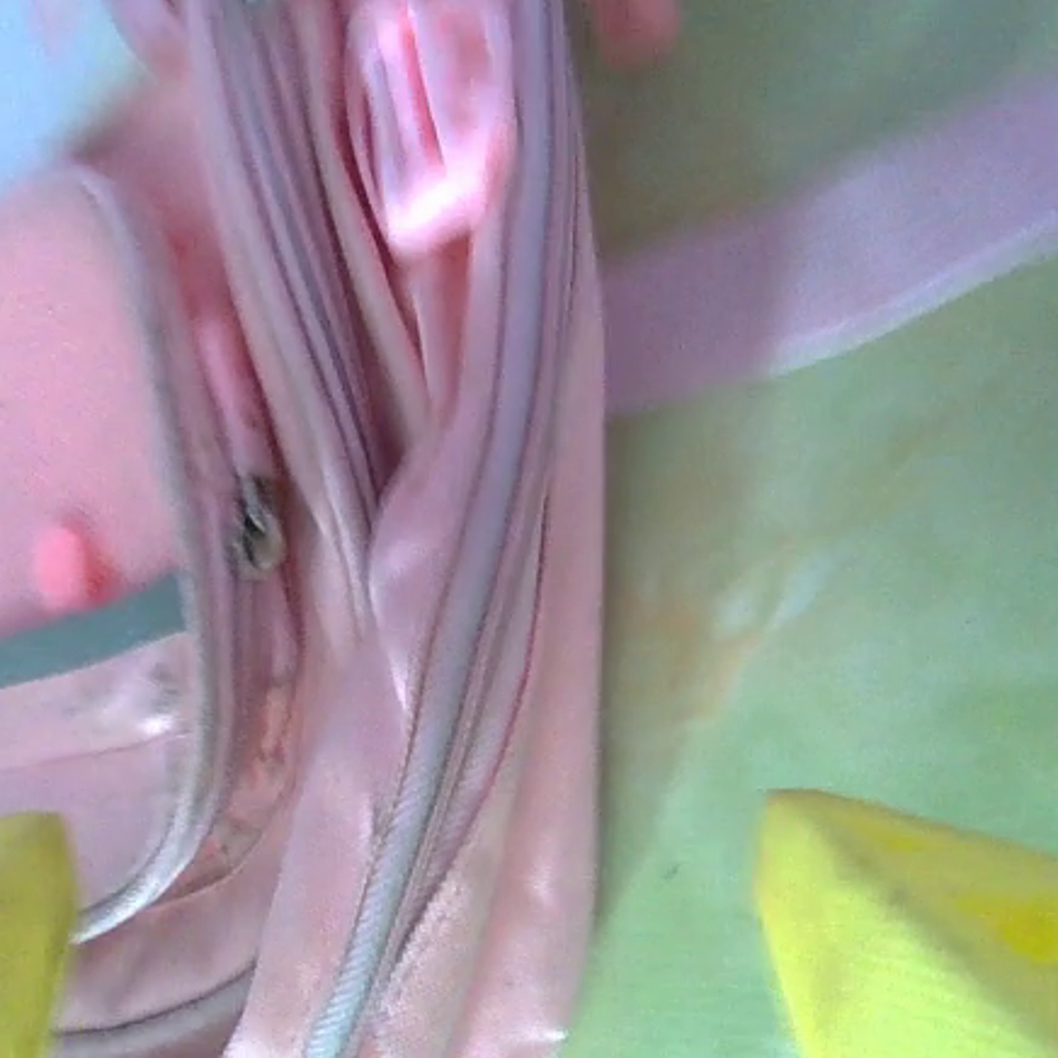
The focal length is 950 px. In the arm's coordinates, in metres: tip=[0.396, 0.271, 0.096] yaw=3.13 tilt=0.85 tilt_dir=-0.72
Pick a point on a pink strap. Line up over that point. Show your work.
Pink strap: pixel (874, 234)
Going straight down, the gripper lands at: (742, 722)
Error right in the picture ~ 0.025 m
Error up in the picture ~ 0.076 m
Picture right, in the arm's axes = (cos(yaw), sin(yaw)) = (cos(3.13), sin(3.13)) = (-1.000, 0.012)
Picture up, in the arm's axes = (-sin(yaw), cos(yaw)) = (-0.012, -1.000)
Move = error right * picture right + error up * picture up = 0.025 * (-1.000, 0.012) + 0.076 * (-0.012, -1.000) = (-0.026, -0.076) m
Goal = tip + move = (0.396, 0.271) + (-0.026, -0.076) = (0.370, 0.195) m
Length of the move = sqrt((-0.026)**2 + (-0.076)**2) = 0.080 m
Lined up before moving (within 0.02 m)? 0.080 >= 0.02, so no
